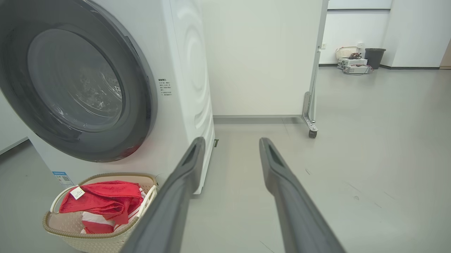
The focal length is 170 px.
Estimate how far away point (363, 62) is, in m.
2.394
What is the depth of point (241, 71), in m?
1.005
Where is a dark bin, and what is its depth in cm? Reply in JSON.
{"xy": [373, 53], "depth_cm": 238.1}
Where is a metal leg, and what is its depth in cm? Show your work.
Pixel: (307, 97)
Endpoints: (304, 95), (312, 137)
Span in the image = sqrt((312 - 304)^2 + (137 - 95)^2) = 43 px
Actual span: about 26.4 cm
Depth = focal length * actual span / span in the image = 170 * 26.4 / 43 = 104.4 cm
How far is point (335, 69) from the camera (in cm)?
263.1
